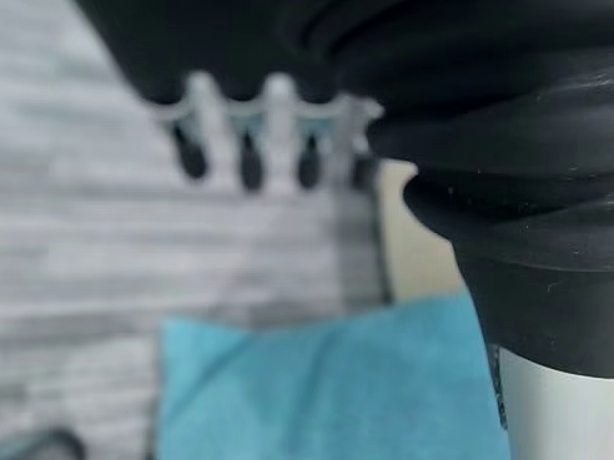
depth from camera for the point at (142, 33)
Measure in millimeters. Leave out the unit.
81
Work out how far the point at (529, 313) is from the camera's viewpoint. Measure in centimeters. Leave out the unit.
8.1
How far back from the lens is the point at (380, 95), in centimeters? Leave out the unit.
7.7
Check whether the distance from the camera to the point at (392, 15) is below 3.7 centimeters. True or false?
false
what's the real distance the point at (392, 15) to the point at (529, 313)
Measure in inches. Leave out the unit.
2.5
